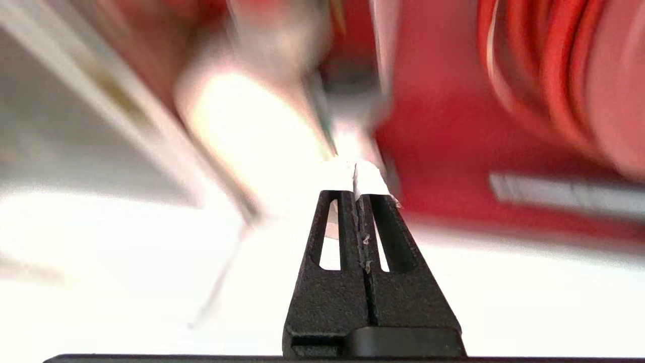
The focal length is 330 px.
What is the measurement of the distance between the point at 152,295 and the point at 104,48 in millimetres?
513

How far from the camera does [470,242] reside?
0.466 metres

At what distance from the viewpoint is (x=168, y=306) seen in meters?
0.641

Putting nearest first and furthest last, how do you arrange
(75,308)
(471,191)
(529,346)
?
(529,346) < (471,191) < (75,308)

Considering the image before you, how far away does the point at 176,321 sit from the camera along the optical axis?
62.1cm

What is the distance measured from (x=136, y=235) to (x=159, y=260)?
10.2 cm

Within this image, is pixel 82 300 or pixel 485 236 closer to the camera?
pixel 485 236

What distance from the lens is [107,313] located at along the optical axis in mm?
703

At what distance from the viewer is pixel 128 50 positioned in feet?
1.129

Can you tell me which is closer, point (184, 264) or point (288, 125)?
point (288, 125)

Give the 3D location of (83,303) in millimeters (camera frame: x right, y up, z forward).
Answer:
(-546, -272, 736)

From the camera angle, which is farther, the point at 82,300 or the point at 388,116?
the point at 82,300

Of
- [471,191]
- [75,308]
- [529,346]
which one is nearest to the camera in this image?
[529,346]

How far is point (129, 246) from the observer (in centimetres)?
72.5

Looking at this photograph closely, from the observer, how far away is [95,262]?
729 millimetres

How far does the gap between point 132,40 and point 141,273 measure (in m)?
0.512

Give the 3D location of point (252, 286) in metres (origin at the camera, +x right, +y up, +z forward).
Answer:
(-0.116, -0.165, 0.521)

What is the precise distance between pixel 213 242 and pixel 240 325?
0.744ft

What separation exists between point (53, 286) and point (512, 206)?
0.999 metres

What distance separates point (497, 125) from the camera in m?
0.427

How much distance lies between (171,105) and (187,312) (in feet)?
1.338

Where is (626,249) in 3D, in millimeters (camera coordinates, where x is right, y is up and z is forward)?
(373, -83, 408)

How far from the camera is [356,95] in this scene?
1.305 feet
